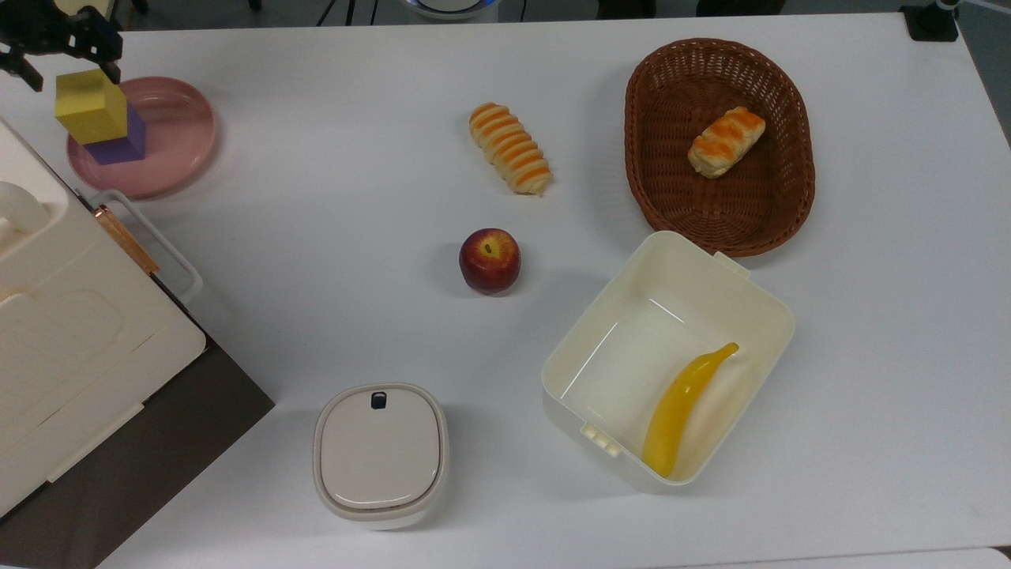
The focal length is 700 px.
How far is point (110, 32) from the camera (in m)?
0.795
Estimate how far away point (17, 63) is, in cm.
78.9
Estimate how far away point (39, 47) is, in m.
0.778
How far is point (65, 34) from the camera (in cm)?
76.7
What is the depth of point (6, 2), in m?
0.693
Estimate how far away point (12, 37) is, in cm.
72.6
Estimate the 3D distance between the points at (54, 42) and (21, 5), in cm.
6.4
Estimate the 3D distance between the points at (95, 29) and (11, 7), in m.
0.081
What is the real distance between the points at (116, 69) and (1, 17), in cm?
13.9
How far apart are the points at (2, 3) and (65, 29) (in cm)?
7.1
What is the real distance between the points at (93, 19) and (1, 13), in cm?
8.7
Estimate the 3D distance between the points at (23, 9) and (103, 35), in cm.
8.3
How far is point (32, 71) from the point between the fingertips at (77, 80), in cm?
4.6
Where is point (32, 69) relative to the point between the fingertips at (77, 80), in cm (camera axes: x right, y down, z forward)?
-4.3, -0.8, -1.8
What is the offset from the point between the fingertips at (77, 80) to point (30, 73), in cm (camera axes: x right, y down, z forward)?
-4.1, -0.1, -2.3
